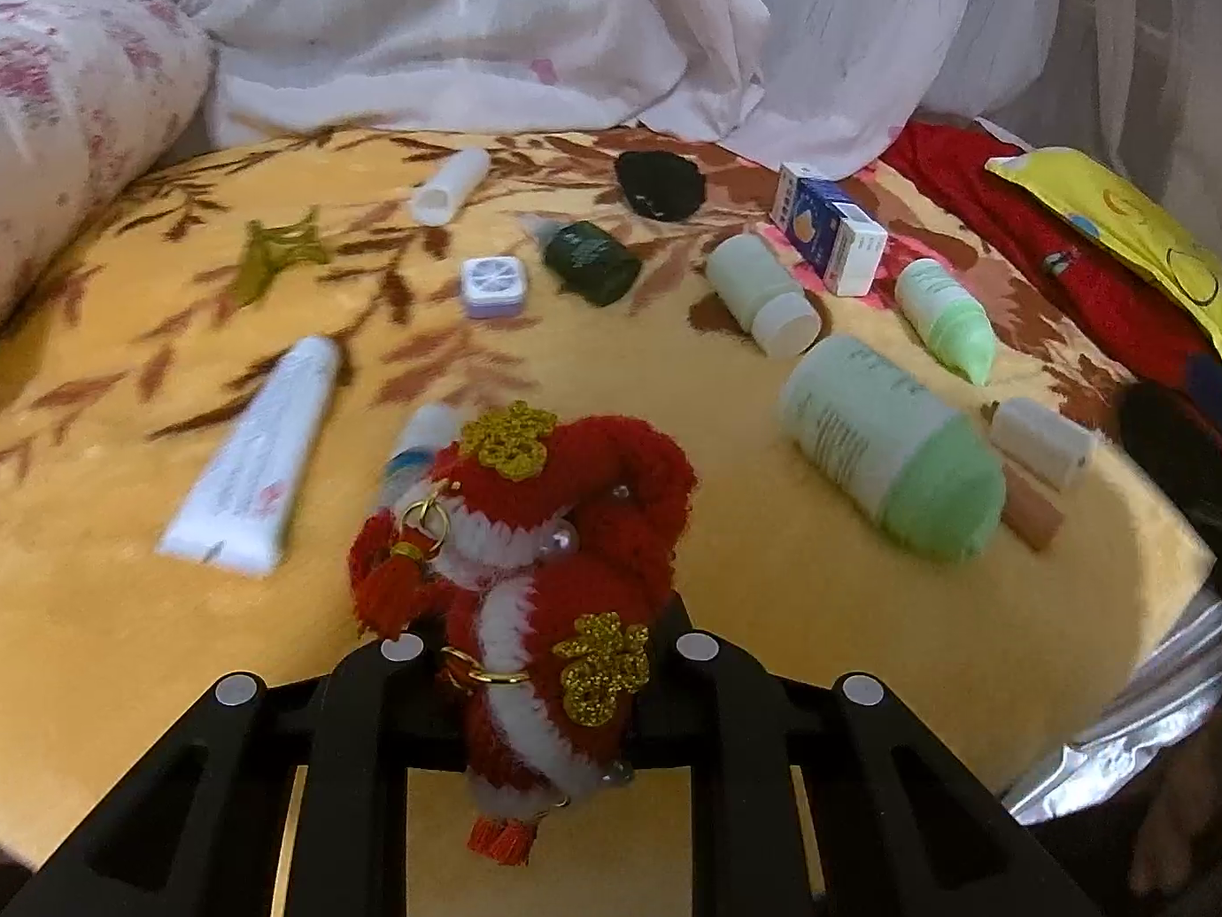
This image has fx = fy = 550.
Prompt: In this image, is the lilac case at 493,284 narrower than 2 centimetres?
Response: No.

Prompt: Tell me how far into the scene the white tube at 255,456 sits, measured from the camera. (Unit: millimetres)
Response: 158 millimetres.

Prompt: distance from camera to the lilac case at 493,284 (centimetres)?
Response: 26.8 centimetres.

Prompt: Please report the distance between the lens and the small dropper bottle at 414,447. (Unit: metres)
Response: 0.158 metres.

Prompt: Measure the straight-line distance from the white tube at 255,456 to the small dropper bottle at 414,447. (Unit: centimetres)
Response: 5.6 centimetres.

